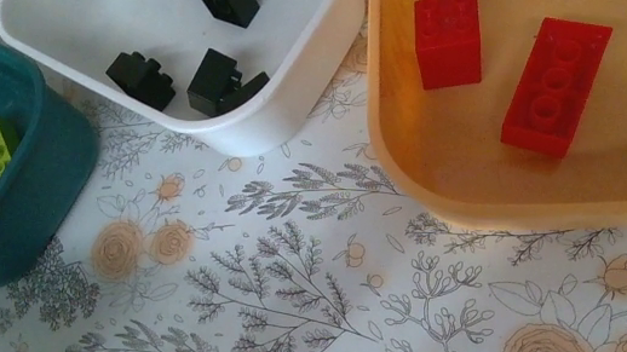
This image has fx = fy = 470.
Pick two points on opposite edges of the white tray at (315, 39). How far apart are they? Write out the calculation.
True span ≈ 22.1 cm
Opposite edges: (9, 43), (350, 43)
Apparent span = 350 - 9 = 341 px
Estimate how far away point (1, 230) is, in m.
0.285
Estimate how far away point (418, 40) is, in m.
0.241
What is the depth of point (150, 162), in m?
0.325
